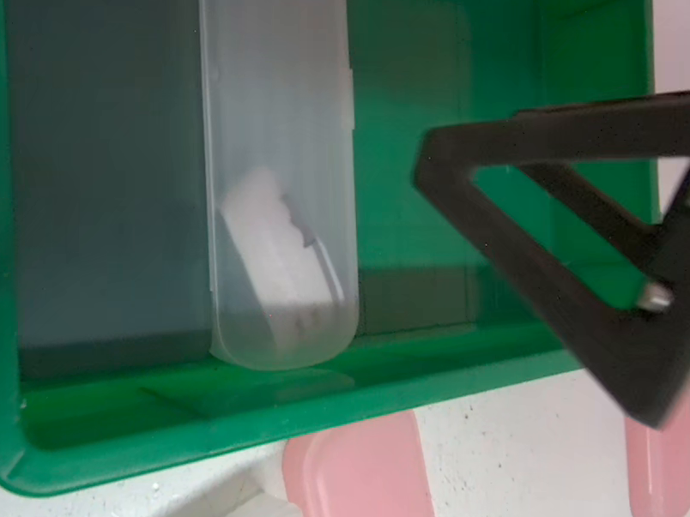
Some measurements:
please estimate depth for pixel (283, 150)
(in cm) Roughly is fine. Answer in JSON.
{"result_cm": 24}
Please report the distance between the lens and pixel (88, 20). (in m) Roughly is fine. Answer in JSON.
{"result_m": 0.18}
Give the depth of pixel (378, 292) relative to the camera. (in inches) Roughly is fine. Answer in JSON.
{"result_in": 12}
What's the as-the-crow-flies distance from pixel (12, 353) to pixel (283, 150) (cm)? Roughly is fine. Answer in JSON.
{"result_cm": 14}
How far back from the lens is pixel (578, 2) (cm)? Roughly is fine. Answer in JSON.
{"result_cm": 40}
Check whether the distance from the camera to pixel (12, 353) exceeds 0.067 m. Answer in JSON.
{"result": true}
